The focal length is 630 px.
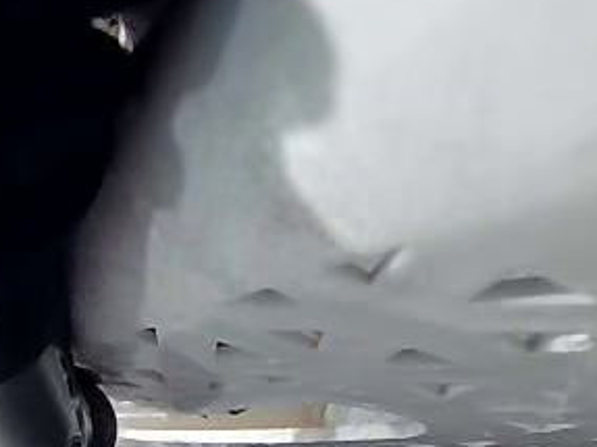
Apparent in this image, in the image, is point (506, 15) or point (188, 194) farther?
point (188, 194)

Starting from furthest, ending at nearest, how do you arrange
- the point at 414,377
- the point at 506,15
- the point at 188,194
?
the point at 414,377
the point at 188,194
the point at 506,15

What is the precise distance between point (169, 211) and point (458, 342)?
0.039 metres

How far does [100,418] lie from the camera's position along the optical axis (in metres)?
0.097

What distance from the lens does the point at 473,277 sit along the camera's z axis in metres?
0.064

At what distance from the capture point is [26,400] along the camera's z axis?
76 mm

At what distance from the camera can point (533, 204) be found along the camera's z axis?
0.053m

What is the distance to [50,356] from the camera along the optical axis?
77 millimetres

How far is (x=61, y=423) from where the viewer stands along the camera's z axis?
0.084m

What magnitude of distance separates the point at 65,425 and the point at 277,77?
61 millimetres

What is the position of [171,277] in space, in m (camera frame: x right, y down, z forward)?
(-0.015, 0.006, 0.072)

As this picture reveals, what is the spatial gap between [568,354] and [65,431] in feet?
0.226

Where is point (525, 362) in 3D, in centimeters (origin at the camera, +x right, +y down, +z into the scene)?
(2.9, 1.8, 8.3)

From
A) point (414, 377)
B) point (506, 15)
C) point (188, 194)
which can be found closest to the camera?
point (506, 15)

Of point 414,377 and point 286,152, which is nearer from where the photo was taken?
point 286,152

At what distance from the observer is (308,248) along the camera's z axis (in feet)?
0.208

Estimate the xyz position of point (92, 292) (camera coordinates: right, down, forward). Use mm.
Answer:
(-26, 8, 76)

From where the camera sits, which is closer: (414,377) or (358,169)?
(358,169)

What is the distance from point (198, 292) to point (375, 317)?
0.068 ft

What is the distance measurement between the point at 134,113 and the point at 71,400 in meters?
0.046

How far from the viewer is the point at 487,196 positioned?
0.175ft

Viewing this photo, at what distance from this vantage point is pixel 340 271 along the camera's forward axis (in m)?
0.065
